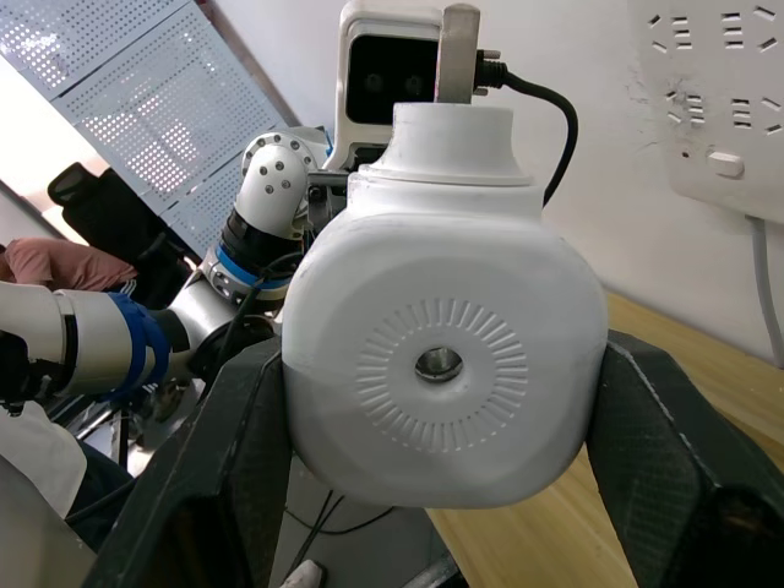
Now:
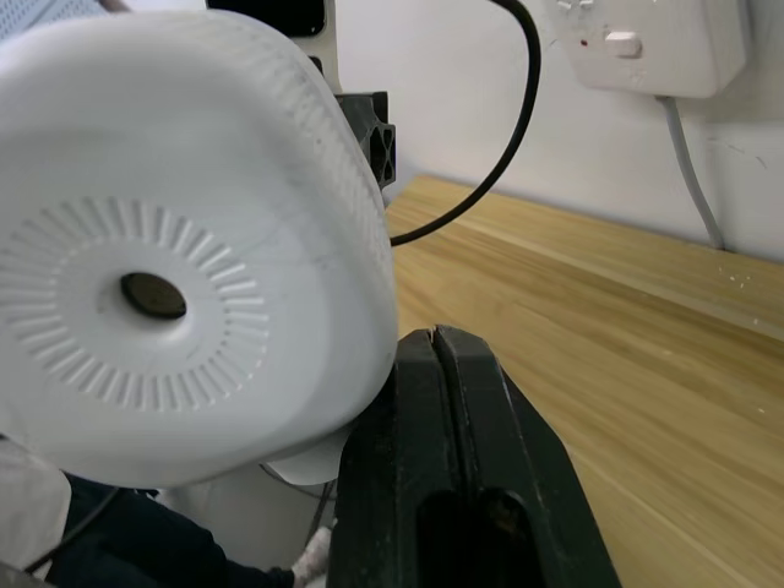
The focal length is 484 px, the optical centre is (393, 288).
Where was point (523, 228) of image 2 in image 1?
hidden
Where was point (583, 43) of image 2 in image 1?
[685, 155]
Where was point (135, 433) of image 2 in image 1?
moved
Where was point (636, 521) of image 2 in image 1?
out of view
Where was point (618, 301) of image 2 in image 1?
hidden
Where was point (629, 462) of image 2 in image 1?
hidden
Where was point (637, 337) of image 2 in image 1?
hidden
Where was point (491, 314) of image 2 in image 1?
hidden
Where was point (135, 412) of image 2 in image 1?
moved
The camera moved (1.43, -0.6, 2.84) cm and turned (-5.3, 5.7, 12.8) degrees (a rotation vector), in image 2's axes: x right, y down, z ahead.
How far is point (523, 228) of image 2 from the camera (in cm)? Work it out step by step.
In image 1: hidden, so can't triangulate
Depth by eye: about 51.1 cm
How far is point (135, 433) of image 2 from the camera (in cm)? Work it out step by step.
In image 1: it moved, so can't triangulate
Depth by eye: about 6.5 cm
